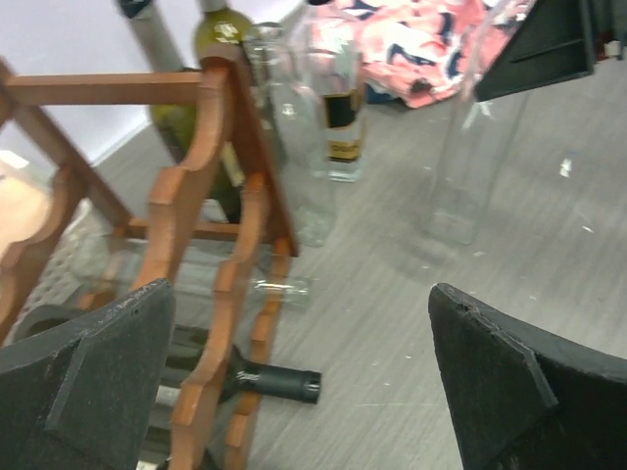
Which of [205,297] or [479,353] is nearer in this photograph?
[479,353]

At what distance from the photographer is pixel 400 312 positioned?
17.66 inches

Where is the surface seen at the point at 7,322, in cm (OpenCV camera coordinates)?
(-26.4, 7.6, 35.7)

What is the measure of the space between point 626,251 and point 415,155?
259 mm

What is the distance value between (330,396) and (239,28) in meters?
0.38

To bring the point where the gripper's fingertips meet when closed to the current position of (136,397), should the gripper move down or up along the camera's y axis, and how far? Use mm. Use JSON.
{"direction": "down", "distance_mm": 26}

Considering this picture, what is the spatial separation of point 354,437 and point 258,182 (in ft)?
0.82

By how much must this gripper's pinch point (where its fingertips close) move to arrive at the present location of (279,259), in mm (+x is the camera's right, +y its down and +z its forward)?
(-32, 8, 312)

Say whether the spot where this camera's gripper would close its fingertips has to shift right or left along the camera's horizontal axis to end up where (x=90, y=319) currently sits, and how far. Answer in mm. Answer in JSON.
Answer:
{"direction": "left", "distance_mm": 50}

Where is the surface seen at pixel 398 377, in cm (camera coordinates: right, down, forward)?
(8.3, 13.9, 41.3)

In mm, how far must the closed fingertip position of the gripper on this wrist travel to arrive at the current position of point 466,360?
60

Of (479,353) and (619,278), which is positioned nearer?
(479,353)

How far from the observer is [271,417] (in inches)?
16.05

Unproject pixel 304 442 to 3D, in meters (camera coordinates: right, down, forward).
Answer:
(-0.009, 0.194, 0.393)

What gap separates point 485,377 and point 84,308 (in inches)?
18.04

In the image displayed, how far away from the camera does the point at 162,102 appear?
1.080ft

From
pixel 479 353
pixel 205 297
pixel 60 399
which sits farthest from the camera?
pixel 205 297

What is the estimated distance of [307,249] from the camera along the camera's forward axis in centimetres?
50.8

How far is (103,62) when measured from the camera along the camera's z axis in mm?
612

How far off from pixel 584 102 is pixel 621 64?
0.332ft

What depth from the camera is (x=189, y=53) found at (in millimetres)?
719

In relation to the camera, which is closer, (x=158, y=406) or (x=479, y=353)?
(x=479, y=353)

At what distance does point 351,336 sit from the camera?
1.450 ft

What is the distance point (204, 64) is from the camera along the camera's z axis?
289 mm

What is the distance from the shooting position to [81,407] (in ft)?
0.28

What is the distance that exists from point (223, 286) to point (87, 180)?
227 millimetres

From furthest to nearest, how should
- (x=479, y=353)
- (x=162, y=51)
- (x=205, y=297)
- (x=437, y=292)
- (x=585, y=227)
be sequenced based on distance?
(x=585, y=227)
(x=205, y=297)
(x=162, y=51)
(x=437, y=292)
(x=479, y=353)
